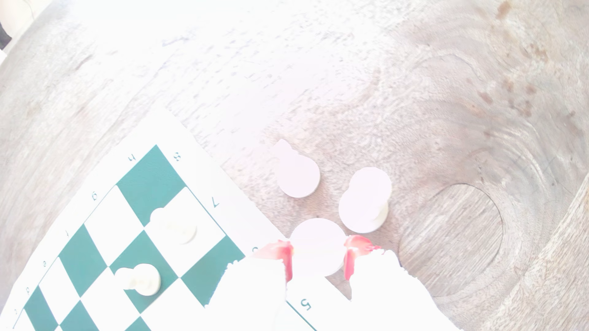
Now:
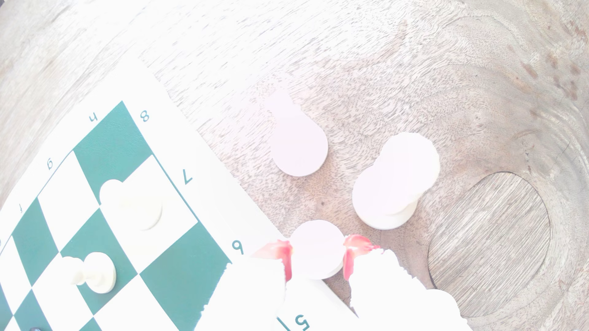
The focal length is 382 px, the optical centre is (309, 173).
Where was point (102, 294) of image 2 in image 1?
[149, 296]
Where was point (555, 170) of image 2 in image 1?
[507, 178]
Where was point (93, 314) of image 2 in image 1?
[140, 313]
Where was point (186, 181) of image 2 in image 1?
[214, 205]
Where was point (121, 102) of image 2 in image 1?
[156, 145]
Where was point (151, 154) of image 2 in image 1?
[185, 186]
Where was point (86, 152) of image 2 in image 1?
[128, 186]
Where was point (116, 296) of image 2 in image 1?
[161, 296]
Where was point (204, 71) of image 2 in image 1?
[222, 119]
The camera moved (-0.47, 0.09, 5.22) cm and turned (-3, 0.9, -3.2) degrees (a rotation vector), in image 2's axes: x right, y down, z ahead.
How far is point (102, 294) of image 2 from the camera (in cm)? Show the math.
In image 1: (149, 296)
Lens distortion: too large to triangulate
Depth by eye ≈ 13.8 cm
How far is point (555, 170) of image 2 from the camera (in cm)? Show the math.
In image 1: (507, 178)
Lens distortion: too large to triangulate
Depth by eye ≈ 14.2 cm
